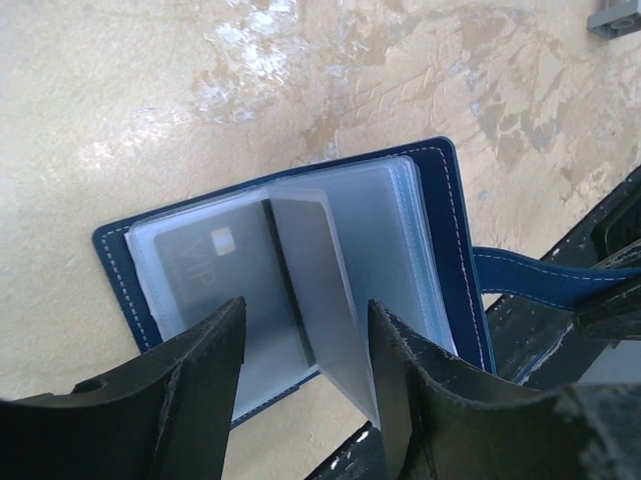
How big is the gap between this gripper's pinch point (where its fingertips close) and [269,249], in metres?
0.04

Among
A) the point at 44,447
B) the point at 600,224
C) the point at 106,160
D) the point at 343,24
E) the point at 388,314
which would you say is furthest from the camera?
the point at 600,224

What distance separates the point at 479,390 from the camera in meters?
0.07

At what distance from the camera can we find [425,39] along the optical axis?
0.693ft

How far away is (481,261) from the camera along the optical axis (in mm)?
149

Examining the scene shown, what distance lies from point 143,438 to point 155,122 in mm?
124

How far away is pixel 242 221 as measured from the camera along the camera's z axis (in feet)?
0.55

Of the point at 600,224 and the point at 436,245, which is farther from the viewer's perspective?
the point at 600,224

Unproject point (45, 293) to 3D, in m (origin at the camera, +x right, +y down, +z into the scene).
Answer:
(-0.102, 0.018, 0.140)

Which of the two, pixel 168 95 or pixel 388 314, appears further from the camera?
pixel 168 95

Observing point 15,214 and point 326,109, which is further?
point 326,109

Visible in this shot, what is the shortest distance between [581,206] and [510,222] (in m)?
0.09

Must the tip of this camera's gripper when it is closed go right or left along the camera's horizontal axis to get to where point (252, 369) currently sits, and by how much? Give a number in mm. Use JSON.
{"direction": "left", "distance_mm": 26}

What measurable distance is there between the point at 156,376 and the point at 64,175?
0.10m

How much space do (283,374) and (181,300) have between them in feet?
0.21

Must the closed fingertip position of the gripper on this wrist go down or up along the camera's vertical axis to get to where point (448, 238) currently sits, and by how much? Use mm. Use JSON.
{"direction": "up", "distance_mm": 26}

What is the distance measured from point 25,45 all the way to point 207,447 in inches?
5.60

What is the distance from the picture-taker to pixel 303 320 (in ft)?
0.60

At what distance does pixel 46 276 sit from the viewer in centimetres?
13.9

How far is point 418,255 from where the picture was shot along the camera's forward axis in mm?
141

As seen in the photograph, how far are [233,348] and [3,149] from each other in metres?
0.10

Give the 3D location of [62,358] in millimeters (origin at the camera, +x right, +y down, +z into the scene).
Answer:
(-99, 43, 144)

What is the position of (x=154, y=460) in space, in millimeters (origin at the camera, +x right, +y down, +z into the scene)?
(-30, 38, 67)

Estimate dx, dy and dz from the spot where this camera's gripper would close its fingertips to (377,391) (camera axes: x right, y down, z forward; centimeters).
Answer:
(2.4, 2.2, -2.7)

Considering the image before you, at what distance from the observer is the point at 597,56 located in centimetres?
29.2

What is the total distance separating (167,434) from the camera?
7.3 cm

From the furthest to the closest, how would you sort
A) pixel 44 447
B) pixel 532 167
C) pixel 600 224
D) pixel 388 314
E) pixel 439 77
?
pixel 600 224 → pixel 532 167 → pixel 439 77 → pixel 388 314 → pixel 44 447
